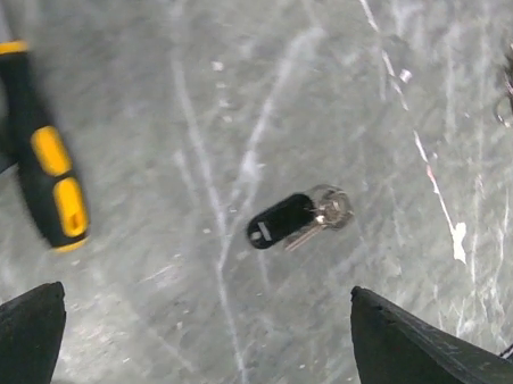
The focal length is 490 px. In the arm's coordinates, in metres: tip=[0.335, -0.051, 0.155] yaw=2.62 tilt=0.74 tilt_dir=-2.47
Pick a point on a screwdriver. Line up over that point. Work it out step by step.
Screwdriver: at (44, 165)
Spot straight below the gripper: (135, 218)
Offset right in the image ≈ -0.047 m
Offset up in the image ≈ 0.033 m
Image right, in the arm's axes = (cos(yaw), sin(yaw)) = (cos(2.62), sin(2.62)) = (-0.867, 0.498)
Image up, in the arm's axes = (-sin(yaw), cos(yaw)) = (-0.498, -0.867)
Move = offset right × image right + offset up × image up = -0.047 × (-0.867, 0.498) + 0.033 × (-0.498, -0.867) = (0.024, -0.052) m
Goal = tip + move = (0.335, -0.051) + (0.024, -0.052) = (0.359, -0.103) m
Length of the move = √(0.024² + (-0.052)²) = 0.057 m
Already lined up (within 0.02 m)? 0.057 ≥ 0.02, so no
